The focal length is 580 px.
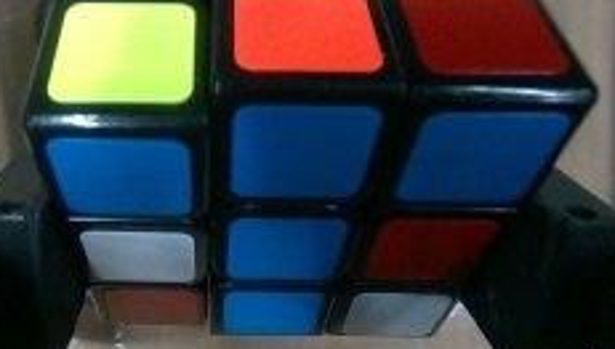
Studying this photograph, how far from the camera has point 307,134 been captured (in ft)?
0.211

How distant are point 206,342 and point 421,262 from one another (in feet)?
0.365

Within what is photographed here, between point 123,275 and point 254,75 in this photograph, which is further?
point 123,275

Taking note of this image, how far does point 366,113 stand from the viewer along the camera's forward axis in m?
0.063

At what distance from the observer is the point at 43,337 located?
2.79 inches

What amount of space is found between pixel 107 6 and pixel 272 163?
27mm

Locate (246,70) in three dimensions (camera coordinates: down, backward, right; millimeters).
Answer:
(-11, -60, -7)

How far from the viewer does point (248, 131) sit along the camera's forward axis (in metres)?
0.063

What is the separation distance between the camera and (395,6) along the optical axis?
0.226 ft

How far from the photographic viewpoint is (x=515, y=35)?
0.227 feet

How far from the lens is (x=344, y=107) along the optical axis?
62 millimetres

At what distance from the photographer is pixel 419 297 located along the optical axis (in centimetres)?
9.5

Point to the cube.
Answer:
[296, 89]

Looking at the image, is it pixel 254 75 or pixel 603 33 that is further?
pixel 603 33

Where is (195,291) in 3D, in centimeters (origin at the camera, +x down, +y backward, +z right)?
(1.8, -8.8, -1.7)

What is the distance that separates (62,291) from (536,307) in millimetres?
61

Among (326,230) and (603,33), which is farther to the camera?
(603,33)

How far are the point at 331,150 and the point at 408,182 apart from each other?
0.012m
